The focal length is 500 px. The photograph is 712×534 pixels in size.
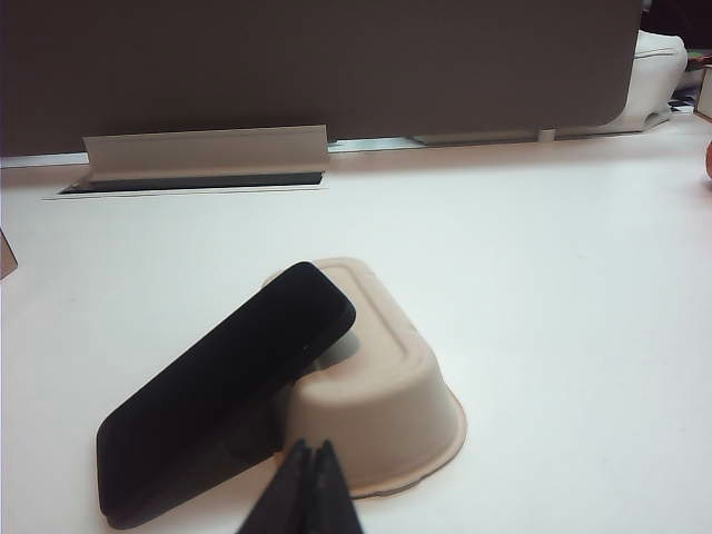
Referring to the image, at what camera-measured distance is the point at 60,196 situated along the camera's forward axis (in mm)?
718

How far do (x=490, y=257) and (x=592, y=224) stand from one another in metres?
0.127

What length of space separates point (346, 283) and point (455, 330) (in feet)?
0.306

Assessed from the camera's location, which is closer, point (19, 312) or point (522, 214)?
point (19, 312)

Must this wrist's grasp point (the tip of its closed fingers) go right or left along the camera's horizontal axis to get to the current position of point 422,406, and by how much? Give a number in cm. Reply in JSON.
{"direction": "right", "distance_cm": 4.2}

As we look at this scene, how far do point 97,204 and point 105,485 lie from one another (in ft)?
1.676

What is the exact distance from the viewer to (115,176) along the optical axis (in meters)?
0.779

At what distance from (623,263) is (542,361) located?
6.42 inches

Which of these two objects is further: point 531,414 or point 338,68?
point 338,68

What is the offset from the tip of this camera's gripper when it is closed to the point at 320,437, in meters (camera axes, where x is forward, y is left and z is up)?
(0.171, 0.013, -0.054)

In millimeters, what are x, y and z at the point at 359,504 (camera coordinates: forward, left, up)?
(262, 1, -123)

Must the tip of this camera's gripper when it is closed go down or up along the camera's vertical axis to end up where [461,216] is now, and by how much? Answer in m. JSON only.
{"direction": "up", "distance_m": 0.091}

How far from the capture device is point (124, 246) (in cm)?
55.6

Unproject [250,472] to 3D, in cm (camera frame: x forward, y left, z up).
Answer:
(28.5, 6.3, -11.6)

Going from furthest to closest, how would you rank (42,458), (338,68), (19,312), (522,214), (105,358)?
(338,68) > (522,214) > (19,312) > (105,358) > (42,458)

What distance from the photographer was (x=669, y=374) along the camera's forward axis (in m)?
0.325

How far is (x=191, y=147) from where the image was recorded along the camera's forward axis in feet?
2.500

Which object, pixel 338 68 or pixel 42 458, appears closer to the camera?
pixel 42 458

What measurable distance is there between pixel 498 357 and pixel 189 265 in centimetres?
31.6

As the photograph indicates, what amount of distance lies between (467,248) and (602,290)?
0.127 metres

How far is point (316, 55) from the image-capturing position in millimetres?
709

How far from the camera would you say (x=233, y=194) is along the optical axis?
675mm

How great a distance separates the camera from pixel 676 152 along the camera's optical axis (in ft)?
2.232

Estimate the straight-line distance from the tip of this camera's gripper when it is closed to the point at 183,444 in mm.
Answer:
188

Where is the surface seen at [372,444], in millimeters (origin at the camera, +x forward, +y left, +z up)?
(271, -5, -96)

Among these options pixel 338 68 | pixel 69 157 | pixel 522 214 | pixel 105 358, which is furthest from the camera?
pixel 69 157

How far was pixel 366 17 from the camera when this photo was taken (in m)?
0.679
